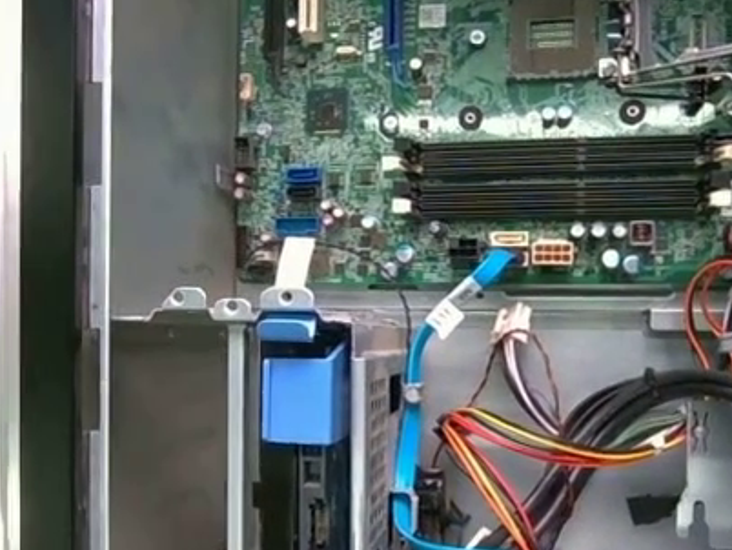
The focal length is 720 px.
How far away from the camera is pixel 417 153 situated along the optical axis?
0.355 metres

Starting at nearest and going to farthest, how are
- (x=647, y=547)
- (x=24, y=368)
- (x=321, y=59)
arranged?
(x=24, y=368) → (x=647, y=547) → (x=321, y=59)

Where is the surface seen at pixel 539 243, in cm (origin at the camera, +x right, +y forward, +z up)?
(8.2, 33.9, 1.5)

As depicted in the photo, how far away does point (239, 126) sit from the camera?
38.8 centimetres

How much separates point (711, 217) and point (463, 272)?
0.384ft

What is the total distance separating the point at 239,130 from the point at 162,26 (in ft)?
0.244

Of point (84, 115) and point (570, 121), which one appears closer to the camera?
point (84, 115)

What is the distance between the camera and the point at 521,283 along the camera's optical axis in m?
0.353

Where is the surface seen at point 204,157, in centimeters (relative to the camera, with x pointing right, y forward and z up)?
(-7.8, 35.7, 5.6)

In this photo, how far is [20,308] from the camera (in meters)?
0.227

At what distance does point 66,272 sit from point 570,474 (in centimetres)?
21.0

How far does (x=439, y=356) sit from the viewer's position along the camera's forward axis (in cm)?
36.4

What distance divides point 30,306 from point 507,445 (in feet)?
0.600

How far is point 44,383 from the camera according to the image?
0.224 m

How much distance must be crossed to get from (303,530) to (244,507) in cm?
2.1

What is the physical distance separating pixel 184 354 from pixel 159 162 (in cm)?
8.6

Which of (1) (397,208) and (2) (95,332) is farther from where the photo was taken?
(1) (397,208)

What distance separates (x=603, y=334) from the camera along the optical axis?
34.8cm

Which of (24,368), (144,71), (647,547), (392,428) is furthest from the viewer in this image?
(647,547)

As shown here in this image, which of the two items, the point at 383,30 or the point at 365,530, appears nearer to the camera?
the point at 365,530

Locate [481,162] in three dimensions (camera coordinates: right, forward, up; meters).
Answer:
(0.056, 0.352, 0.053)

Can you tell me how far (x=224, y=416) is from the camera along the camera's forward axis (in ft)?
1.230

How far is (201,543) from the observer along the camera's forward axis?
331 mm
